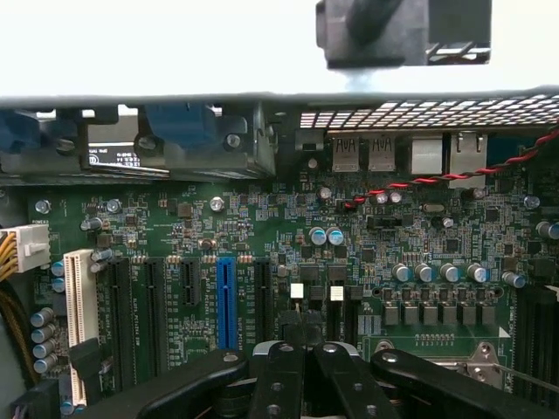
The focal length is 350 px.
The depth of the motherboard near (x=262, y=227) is 193 mm.
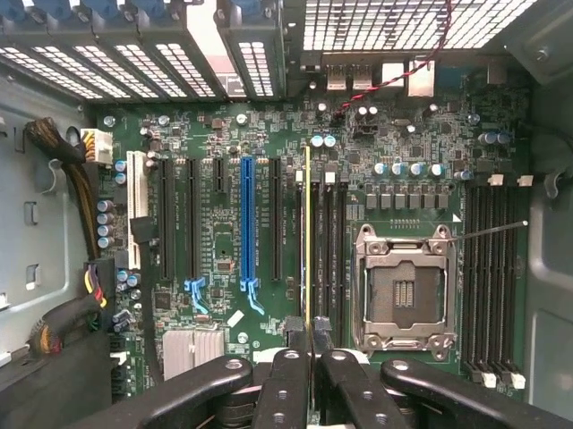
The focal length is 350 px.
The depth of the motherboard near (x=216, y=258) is 269 mm.
